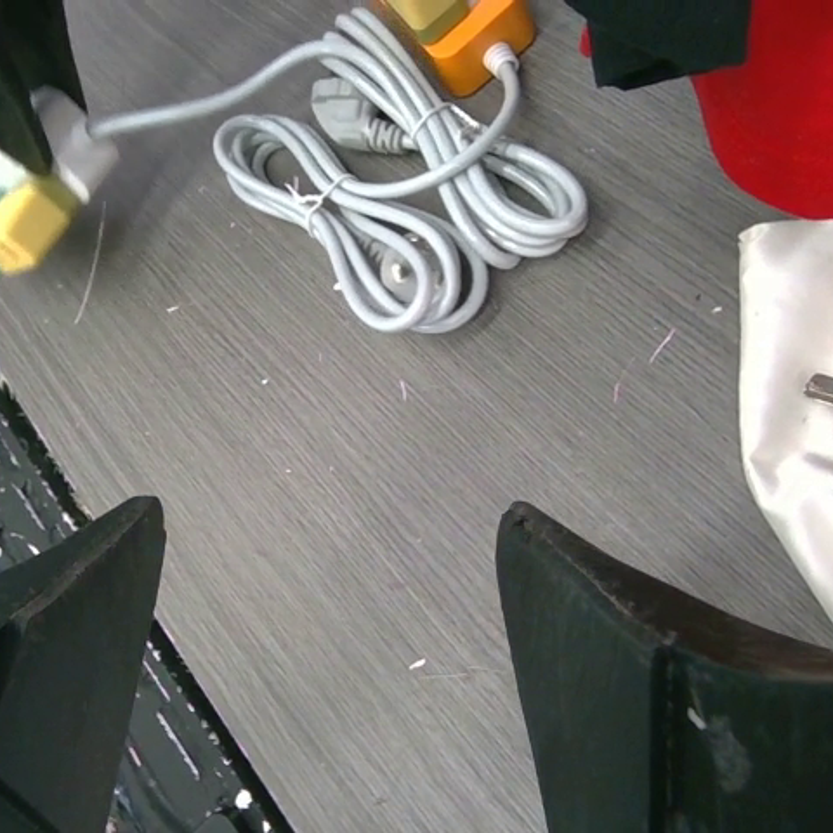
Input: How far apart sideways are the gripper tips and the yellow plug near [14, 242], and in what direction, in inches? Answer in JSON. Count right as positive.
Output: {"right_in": -6.3}
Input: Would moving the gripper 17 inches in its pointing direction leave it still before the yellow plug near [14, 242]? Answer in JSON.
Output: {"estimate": false}
